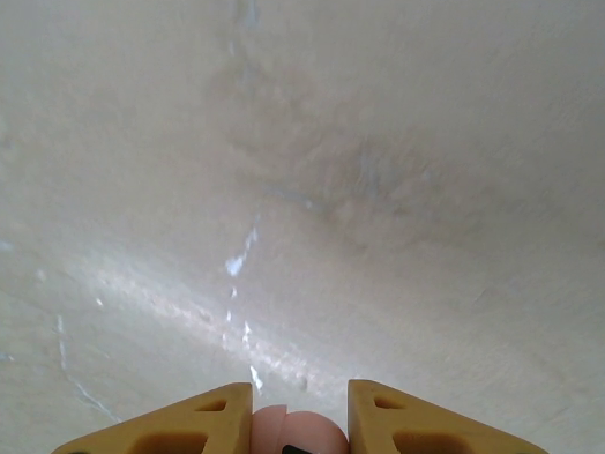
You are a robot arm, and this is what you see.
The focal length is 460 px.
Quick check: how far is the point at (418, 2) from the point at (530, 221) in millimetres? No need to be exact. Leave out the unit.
81
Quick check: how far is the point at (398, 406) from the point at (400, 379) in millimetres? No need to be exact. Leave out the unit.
92
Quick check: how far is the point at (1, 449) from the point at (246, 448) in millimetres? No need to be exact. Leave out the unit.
175
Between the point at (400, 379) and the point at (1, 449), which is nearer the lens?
point at (400, 379)
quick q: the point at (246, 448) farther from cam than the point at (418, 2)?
No
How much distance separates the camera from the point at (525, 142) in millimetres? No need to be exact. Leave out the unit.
150
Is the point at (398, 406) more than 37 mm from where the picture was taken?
Yes
